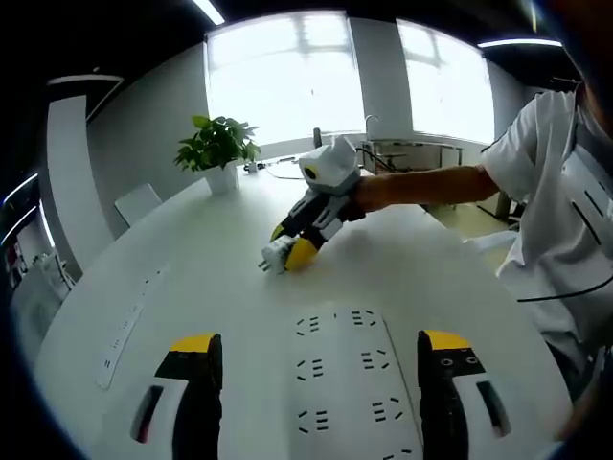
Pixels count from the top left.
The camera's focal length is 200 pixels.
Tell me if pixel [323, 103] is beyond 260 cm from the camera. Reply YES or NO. NO
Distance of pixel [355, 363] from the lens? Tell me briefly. Measured from the camera, pixel [355, 363] is 14 cm away.
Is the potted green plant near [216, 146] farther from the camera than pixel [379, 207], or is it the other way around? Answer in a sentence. For the potted green plant near [216, 146] versus pixel [379, 207], the deeper object is the potted green plant near [216, 146].
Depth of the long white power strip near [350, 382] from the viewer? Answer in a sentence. The long white power strip near [350, 382] sits 12 cm from the camera.
